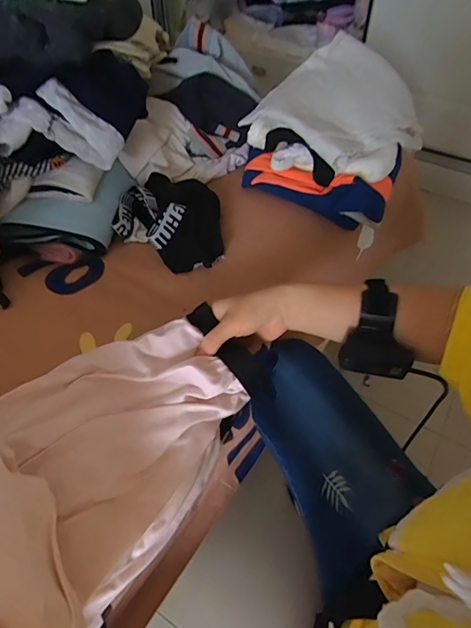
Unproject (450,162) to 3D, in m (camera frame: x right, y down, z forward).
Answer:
(0.775, -0.546, 1.492)

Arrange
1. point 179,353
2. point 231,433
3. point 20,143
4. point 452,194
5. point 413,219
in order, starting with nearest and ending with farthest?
point 179,353 < point 20,143 < point 231,433 < point 413,219 < point 452,194

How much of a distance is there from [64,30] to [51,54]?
3.9 centimetres

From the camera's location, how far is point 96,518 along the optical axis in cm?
39.0

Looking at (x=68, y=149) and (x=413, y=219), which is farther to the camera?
(x=413, y=219)

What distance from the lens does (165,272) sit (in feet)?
1.882

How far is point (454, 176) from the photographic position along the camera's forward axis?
1.466m

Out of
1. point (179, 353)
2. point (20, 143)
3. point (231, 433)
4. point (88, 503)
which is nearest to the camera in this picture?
point (88, 503)

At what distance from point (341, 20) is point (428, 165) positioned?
561mm

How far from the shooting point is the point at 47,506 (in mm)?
343

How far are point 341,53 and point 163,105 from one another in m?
0.313

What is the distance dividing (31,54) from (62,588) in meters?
0.654

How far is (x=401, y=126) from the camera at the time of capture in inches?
27.30

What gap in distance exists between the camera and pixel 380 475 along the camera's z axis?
1.645 ft

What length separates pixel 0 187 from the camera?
557 millimetres

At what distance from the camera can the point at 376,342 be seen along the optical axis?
432mm

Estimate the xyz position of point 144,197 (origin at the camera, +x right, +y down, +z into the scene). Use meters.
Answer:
(-0.138, -0.177, 0.628)

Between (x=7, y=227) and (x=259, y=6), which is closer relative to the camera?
(x=7, y=227)

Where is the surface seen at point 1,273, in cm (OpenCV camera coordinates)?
(-32.5, -5.7, 57.7)

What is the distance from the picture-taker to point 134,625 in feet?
1.840

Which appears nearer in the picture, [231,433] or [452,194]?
[231,433]

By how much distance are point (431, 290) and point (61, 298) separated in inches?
17.68

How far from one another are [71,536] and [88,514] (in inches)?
0.87
